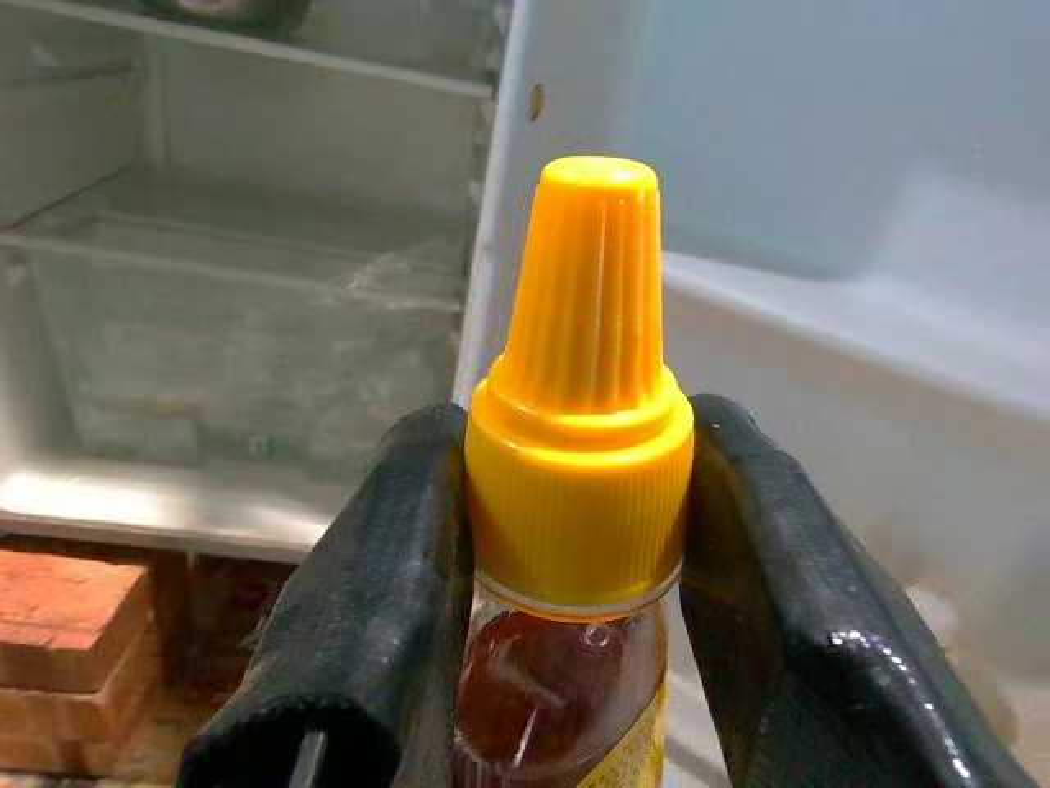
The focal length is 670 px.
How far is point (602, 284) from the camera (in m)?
0.068
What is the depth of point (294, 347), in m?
0.606
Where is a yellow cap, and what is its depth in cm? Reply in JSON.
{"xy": [581, 417], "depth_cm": 7.2}
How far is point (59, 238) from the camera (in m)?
0.561
